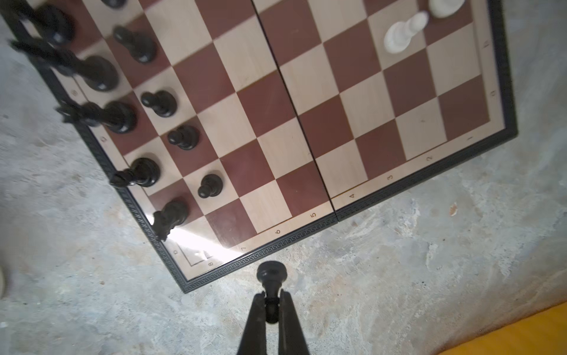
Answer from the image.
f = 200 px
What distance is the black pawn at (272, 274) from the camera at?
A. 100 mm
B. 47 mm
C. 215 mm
A
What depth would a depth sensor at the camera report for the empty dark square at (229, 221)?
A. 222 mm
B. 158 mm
B
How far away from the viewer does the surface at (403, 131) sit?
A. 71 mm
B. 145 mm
B
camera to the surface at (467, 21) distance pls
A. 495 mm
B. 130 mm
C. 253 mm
B
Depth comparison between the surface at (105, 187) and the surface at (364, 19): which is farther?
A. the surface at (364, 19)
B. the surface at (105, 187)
B
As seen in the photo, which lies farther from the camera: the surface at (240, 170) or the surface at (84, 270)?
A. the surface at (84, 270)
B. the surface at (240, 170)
A
